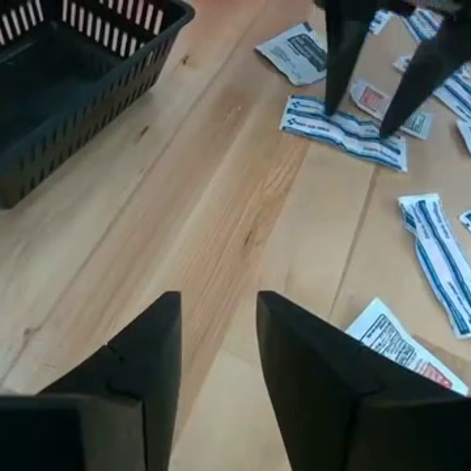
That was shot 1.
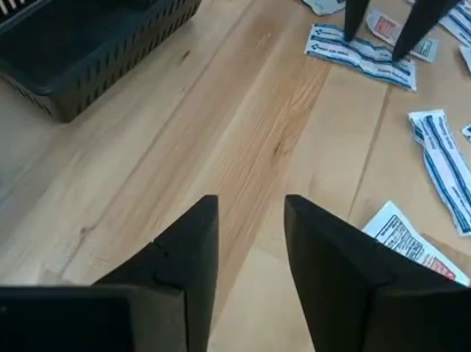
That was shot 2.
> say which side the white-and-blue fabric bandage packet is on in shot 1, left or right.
right
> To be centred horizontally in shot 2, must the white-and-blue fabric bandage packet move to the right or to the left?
left
